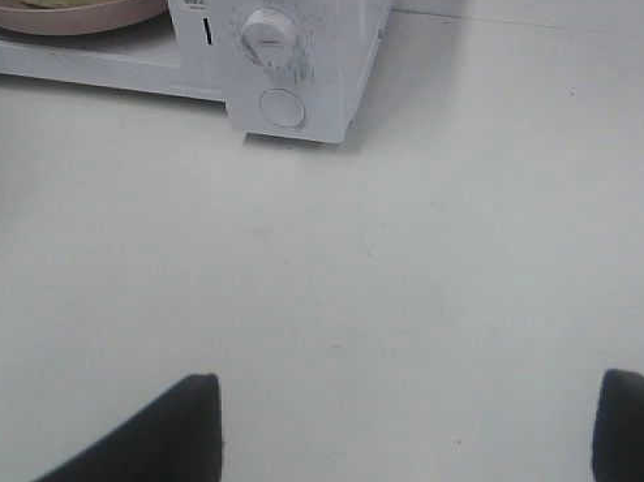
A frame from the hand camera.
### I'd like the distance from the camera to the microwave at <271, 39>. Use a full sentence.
The distance from the camera to the microwave is 439 millimeters.

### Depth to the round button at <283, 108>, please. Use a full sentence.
The camera sees the round button at <283, 108> at a depth of 501 millimeters.

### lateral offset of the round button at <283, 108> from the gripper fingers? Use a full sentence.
The side-to-side move that centers the gripper on the round button at <283, 108> is 88 millimeters left.

